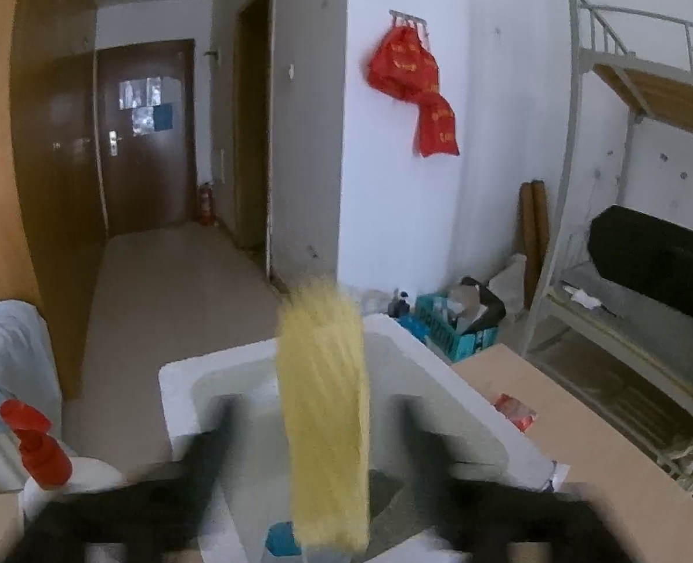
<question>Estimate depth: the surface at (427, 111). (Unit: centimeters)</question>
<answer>Roughly 142.3cm</answer>
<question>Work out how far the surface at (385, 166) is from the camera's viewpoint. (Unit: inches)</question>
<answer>Roughly 58.9in</answer>
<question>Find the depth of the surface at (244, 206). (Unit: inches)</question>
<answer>Roughly 106.6in</answer>
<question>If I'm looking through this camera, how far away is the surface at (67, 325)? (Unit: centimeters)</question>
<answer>Roughly 130.1cm</answer>
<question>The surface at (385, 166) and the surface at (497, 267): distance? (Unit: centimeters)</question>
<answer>Roughly 120.0cm</answer>
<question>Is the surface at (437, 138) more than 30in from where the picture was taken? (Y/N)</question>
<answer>Y</answer>
